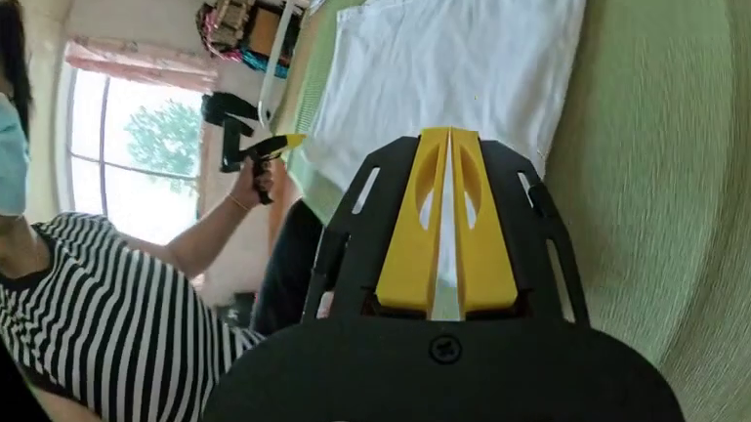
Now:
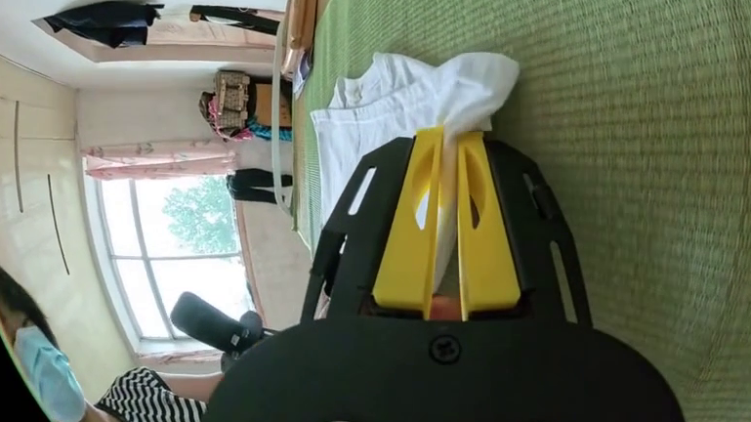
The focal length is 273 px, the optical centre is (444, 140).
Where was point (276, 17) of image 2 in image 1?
out of view
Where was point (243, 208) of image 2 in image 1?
[211, 133]
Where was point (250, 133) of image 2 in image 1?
[239, 55]
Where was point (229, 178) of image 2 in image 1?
[205, 97]
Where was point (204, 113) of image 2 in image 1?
[199, 24]
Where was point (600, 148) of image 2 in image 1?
out of view
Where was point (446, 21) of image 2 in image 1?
out of view
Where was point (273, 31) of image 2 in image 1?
out of view
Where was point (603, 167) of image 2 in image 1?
out of view
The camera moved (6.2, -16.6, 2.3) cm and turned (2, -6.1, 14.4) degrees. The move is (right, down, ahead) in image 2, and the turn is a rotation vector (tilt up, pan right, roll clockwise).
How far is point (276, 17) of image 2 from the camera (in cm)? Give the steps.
In image 1: out of view, so can't triangulate
Depth by eye ≈ 119.0 cm
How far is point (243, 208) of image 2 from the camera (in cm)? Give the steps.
In image 1: (211, 133)
Lens distortion: too large to triangulate
Depth by eye ≈ 258.2 cm
